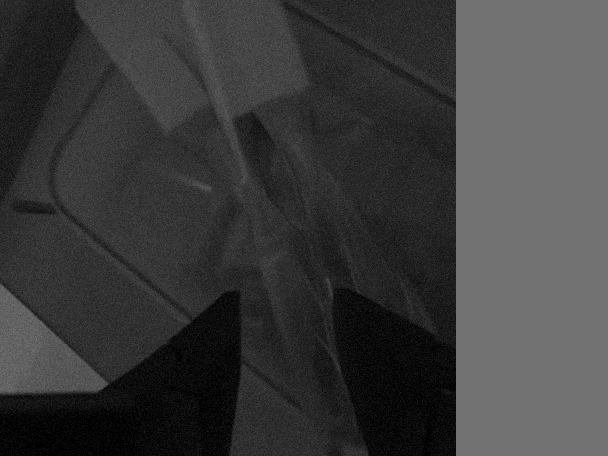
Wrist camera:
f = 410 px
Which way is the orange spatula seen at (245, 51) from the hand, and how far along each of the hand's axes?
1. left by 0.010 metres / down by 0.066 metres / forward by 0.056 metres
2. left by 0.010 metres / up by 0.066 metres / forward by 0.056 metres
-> 2
